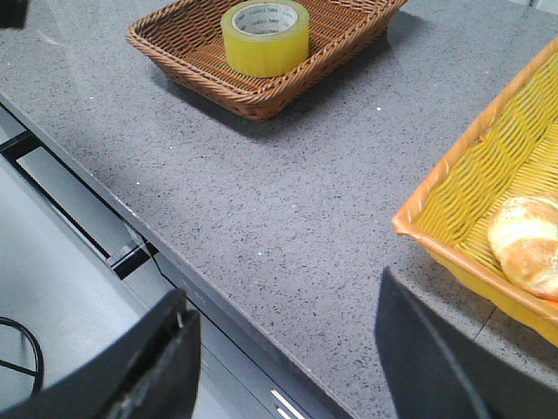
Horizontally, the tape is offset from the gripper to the left.
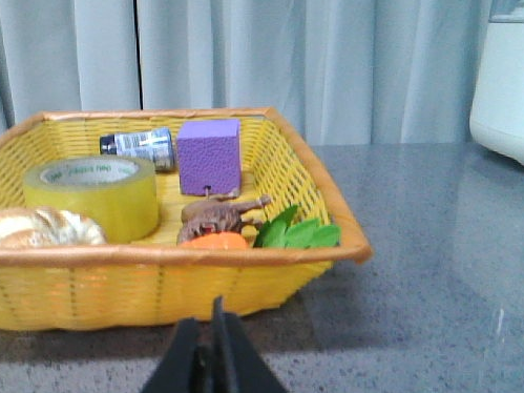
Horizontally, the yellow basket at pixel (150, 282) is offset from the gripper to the left.
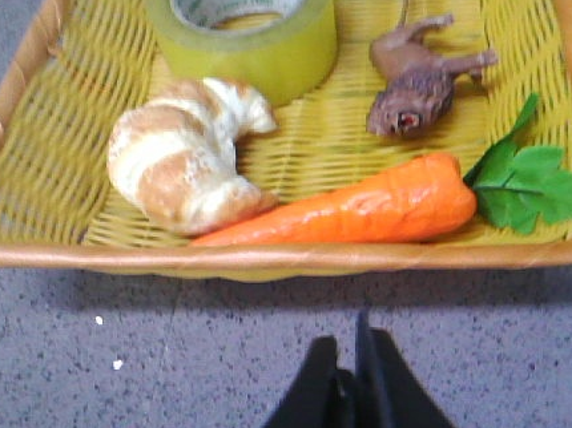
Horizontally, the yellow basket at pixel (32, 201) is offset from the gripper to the left.
